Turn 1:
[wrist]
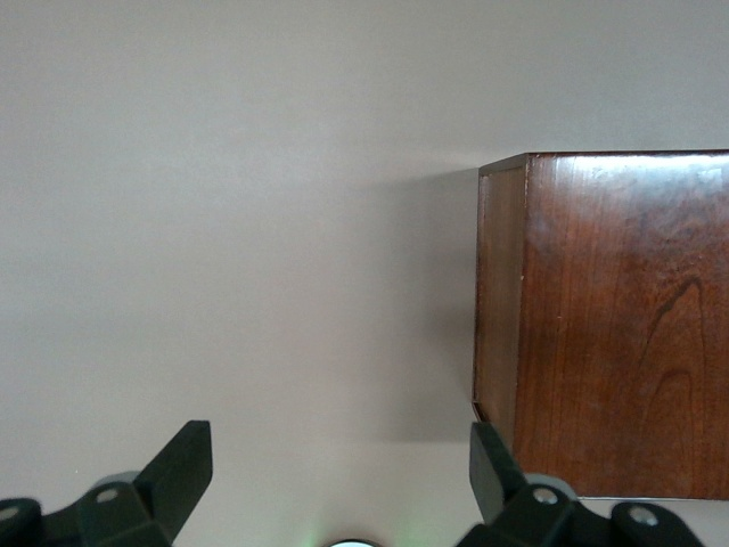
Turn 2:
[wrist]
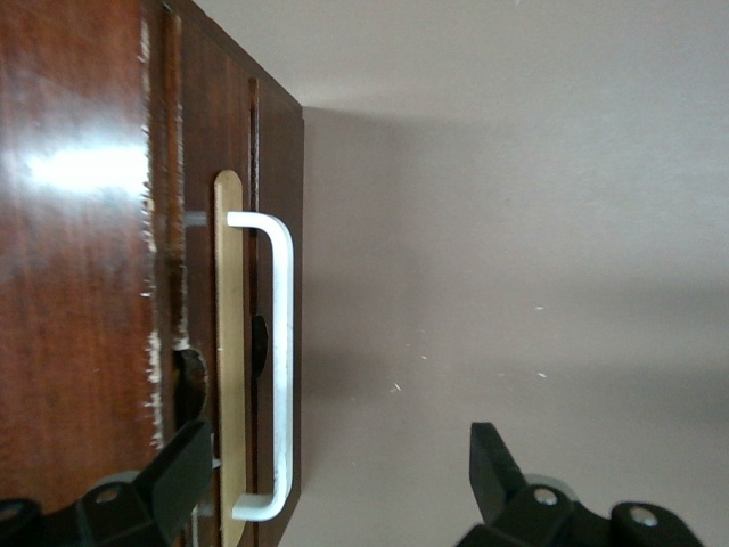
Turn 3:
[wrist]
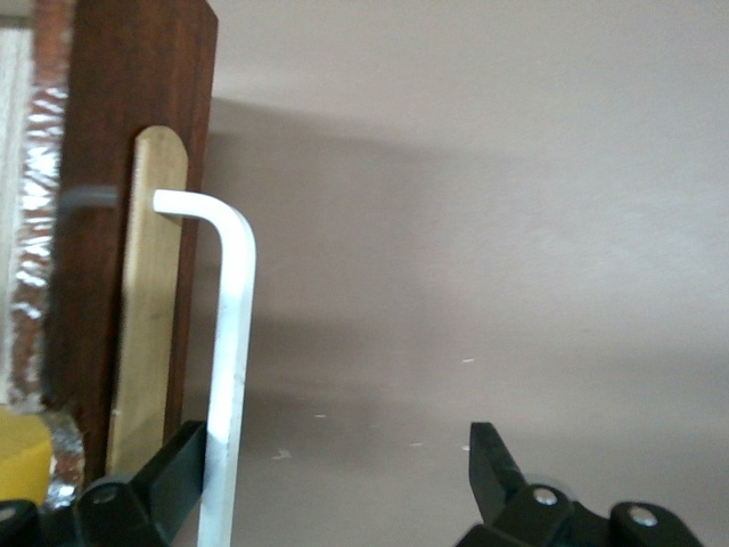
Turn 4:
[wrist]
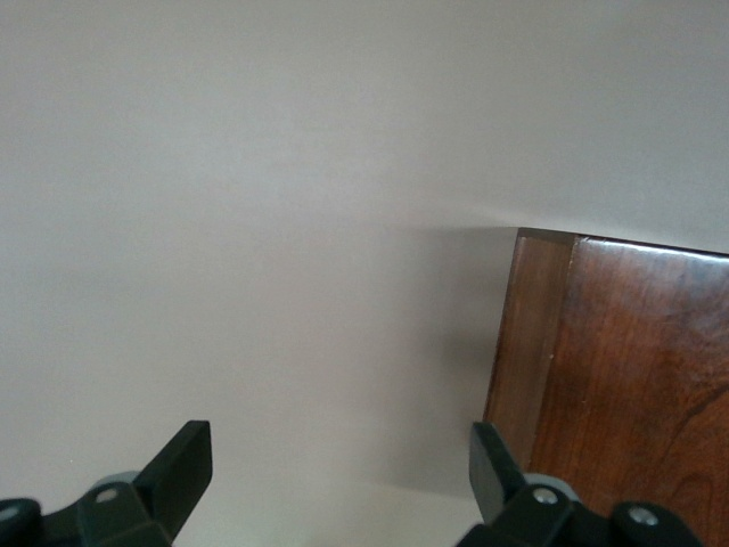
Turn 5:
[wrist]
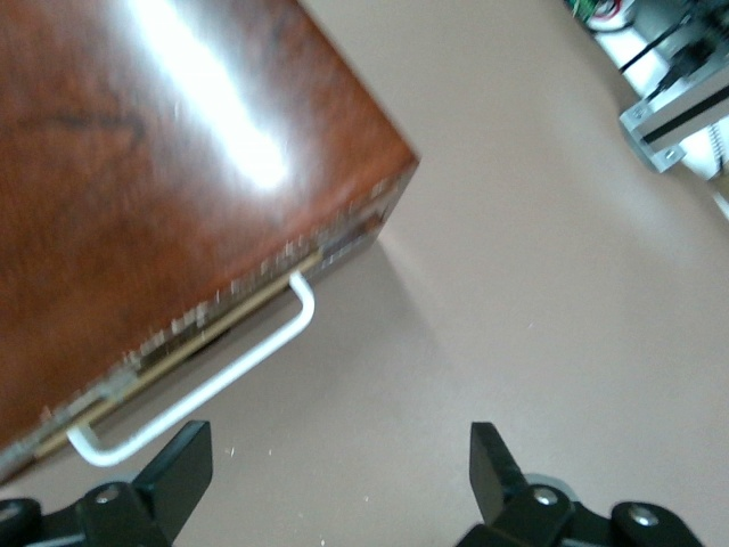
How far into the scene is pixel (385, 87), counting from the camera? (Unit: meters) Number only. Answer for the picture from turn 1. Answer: 0.584
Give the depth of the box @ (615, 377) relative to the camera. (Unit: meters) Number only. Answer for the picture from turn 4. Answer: 0.399
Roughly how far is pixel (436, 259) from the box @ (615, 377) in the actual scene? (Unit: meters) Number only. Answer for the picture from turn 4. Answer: 0.274
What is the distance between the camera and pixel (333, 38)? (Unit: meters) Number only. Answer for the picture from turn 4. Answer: 0.582
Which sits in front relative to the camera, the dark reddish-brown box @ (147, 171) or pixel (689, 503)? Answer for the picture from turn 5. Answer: dark reddish-brown box @ (147, 171)
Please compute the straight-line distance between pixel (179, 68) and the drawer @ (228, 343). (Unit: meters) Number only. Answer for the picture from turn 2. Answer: 0.129
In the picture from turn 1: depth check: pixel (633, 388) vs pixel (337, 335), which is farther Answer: pixel (337, 335)
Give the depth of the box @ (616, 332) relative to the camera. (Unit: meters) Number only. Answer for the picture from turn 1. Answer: 0.414
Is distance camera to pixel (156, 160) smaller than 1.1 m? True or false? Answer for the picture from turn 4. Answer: True
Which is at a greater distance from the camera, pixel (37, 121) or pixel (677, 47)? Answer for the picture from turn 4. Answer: pixel (37, 121)
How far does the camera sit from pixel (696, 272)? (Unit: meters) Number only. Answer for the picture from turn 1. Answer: 0.402
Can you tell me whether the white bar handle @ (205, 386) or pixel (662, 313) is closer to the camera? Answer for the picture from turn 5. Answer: white bar handle @ (205, 386)
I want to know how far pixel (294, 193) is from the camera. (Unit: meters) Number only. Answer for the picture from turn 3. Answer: 0.291
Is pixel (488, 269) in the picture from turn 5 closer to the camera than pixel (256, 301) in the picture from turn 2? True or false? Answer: False
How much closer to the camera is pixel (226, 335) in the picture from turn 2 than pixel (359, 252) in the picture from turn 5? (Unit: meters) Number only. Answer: 0.223
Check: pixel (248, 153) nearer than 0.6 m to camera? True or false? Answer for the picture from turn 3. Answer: True
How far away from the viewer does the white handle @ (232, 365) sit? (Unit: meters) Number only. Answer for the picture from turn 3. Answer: 0.143
